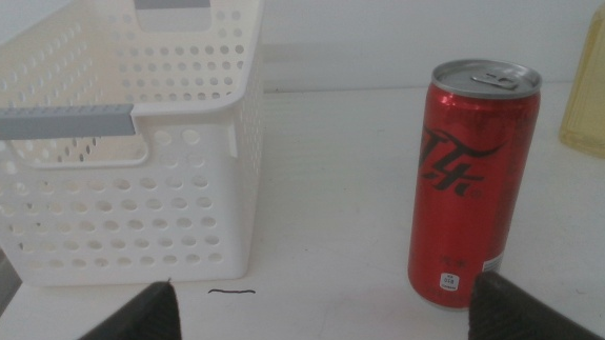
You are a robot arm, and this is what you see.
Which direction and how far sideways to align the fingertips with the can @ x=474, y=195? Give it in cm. right 8.2 cm
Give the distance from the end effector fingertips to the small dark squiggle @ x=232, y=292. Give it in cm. around 21.4 cm
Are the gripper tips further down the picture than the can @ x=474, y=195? yes
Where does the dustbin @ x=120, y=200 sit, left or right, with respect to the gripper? left
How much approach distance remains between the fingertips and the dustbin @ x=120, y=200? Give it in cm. around 15.2 cm
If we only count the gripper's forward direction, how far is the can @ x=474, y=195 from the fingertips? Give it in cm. around 13.0 cm
